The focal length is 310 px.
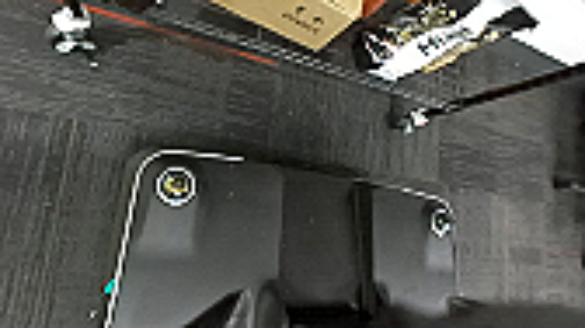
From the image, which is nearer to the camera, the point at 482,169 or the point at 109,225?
the point at 109,225

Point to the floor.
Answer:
(78,200)

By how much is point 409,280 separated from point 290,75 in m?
0.581

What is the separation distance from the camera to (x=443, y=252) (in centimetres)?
65.5

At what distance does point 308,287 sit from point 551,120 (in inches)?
57.03

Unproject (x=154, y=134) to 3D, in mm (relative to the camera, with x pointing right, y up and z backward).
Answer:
(-298, 85, -696)

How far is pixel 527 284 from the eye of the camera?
121.8cm

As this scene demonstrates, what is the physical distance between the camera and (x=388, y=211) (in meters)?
0.617

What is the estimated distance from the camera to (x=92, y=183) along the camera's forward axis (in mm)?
639

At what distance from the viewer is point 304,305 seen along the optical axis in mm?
526

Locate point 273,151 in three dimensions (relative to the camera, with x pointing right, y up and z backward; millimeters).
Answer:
(-39, 54, -814)

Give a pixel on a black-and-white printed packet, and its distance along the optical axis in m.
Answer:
(437, 40), 0.590 m

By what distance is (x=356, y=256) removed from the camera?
23.52 inches

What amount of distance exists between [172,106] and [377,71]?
18.36 inches

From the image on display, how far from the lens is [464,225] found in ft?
3.582

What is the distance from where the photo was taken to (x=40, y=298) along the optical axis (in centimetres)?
59.1

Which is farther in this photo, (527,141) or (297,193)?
(527,141)

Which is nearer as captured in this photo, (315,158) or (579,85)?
(315,158)

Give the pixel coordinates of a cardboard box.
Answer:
(297, 19)

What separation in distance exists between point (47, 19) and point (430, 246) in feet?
2.960
